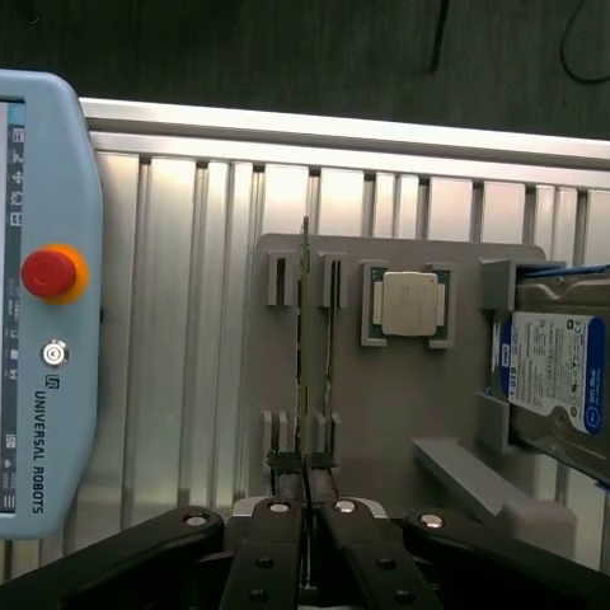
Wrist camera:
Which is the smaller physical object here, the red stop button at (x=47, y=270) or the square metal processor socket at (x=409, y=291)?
The red stop button.
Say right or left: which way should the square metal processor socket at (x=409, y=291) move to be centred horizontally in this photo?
Left.
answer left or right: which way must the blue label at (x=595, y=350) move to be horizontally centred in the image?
Left.
